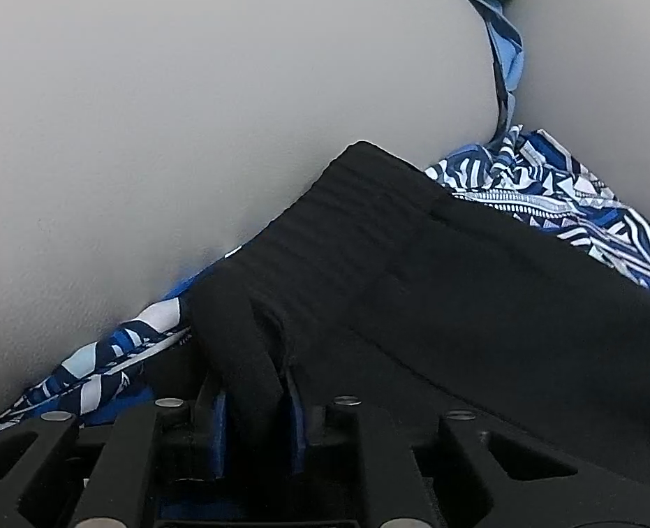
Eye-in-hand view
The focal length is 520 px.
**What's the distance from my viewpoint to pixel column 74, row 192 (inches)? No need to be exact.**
About 6 in from the camera.

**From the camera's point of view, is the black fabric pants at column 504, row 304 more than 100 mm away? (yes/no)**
yes

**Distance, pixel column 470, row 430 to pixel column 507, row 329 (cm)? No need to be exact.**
Somewhere around 10 cm.

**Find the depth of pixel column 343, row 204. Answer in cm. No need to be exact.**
I'd say 21 cm.

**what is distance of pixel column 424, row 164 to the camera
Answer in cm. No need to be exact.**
Pixel column 424, row 164 sits about 34 cm away.

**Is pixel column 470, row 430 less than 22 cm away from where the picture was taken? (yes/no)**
yes

